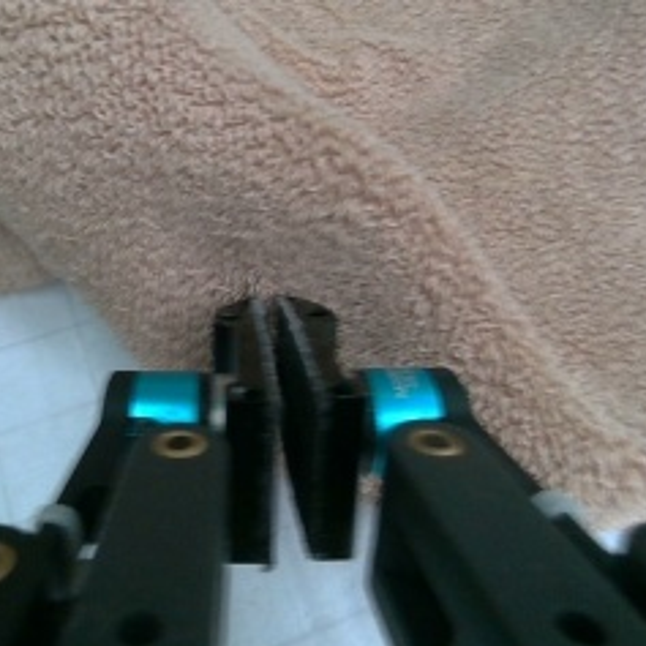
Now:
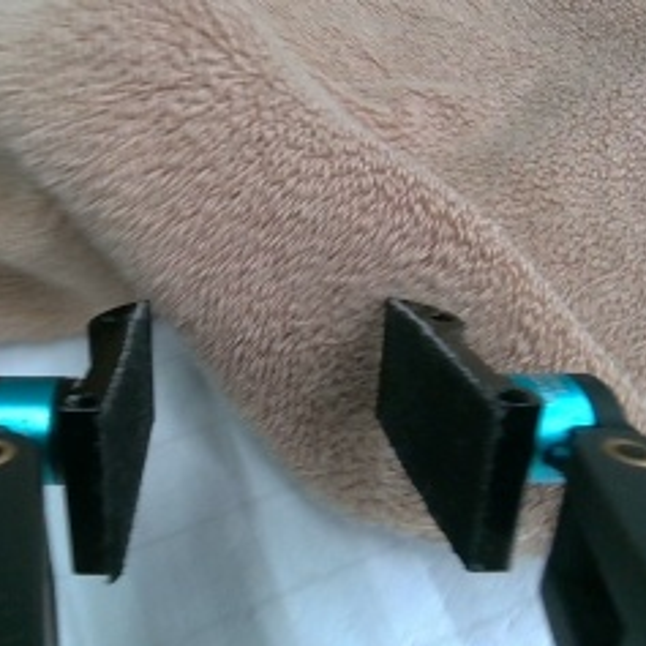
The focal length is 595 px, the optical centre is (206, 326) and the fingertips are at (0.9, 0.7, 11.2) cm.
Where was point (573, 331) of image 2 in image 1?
[487, 295]
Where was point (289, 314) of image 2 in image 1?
[182, 262]
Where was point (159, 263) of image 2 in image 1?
[41, 218]
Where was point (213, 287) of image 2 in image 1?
[103, 242]
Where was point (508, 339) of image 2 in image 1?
[406, 301]
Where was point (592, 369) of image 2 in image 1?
[503, 337]
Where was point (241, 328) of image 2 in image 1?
[138, 278]
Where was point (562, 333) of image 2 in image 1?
[471, 297]
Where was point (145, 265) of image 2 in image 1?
[28, 220]
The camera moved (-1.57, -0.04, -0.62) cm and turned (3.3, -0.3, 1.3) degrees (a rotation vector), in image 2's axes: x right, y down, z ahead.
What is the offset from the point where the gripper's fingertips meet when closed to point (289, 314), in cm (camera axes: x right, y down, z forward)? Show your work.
In image 1: (182, 262)
Lens distortion: small
Without the rotation = (182, 262) rotated by (-3.3, 0.3, -1.3) degrees = (184, 297)
Parallax in x = 184 - 289 = -105 px
Pixels from centre = 184 - 206 = -22 px
Depth = (focal length * move right - pixels from centre * move ahead) / parallax = (595 * (-1.57) - (-22) * (-0.62)) / (-105) = (-934.15 - 13.64) / (-105) = -947.79 / (-105) = 9.0 cm
Right of the camera = (x - centre x) * depth / focal length = (289 - 206) * 9.0 / 595 = 1.3 cm
Down from the camera = (y - centre y) * depth / focal length = (314 - 326) * 9.0 / 595 = -0.2 cm
From the fingertips = (right, down, depth) - fingertips = (1.3, -0.2, 9.0) - (0.9, 0.7, 11.2) = (0.4, -0.9, -2.2) cm
Between the fingers? maybe
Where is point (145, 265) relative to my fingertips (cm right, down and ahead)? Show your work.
In image 1: (28, 220)
Lens distortion: small
Without the rotation = (28, 220) rotated by (-3.3, 0.3, -1.3) degrees = (31, 259)
Parallax in x = 31 - 145 = -114 px
Pixels from centre = 31 - 206 = -175 px
Depth = (focal length * move right - pixels from centre * move ahead) / parallax = (595 * (-1.57) - (-175) * (-0.62)) / (-114) = (-934.15 - 108.5) / (-114) = -1042.65 / (-114) = 9.1 cm
Right of the camera = (x - centre x) * depth / focal length = (145 - 206) * 9.1 / 595 = -0.9 cm
Down from the camera = (y - centre y) * depth / focal length = (265 - 326) * 9.1 / 595 = -0.9 cm
From the fingertips = (right, down, depth) - fingertips = (-0.9, -0.9, 9.1) - (0.9, 0.7, 11.2) = (-1.8, -1.6, -2.1) cm
Between the fingers? no
